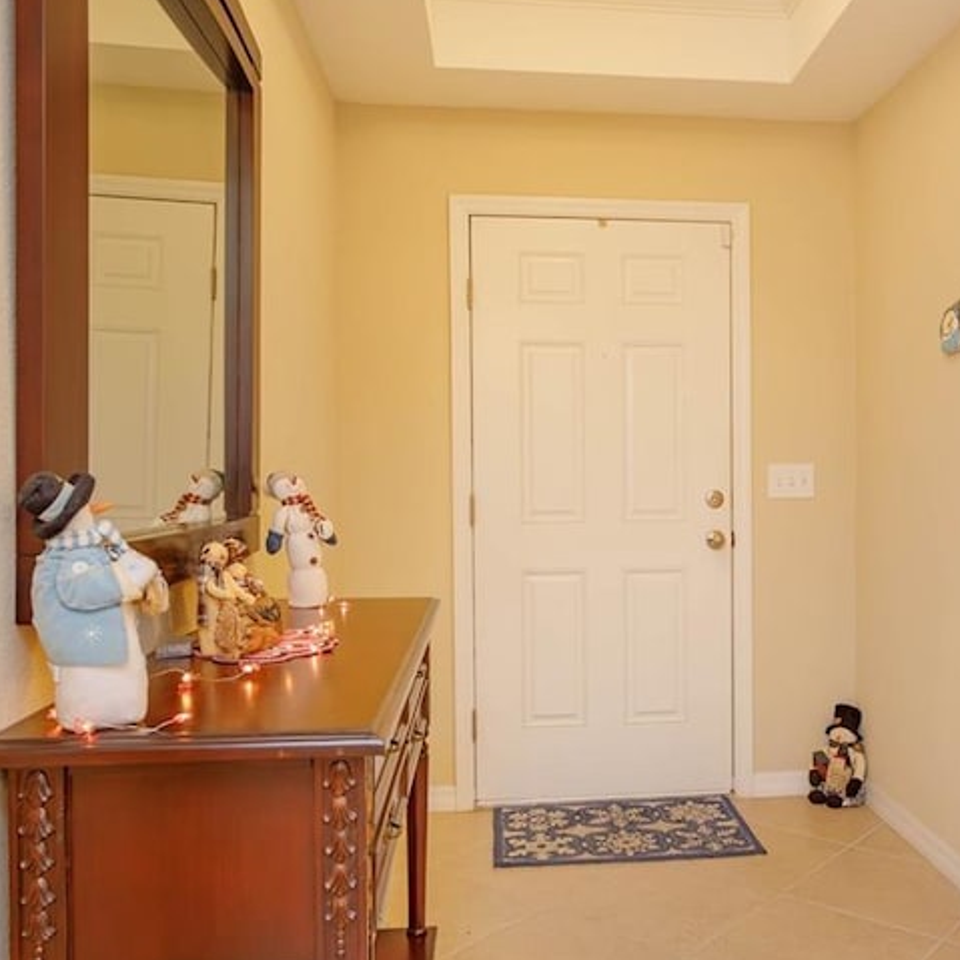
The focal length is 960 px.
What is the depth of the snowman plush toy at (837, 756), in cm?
338.1
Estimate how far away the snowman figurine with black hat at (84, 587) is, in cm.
97.5
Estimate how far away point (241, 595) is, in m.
1.354
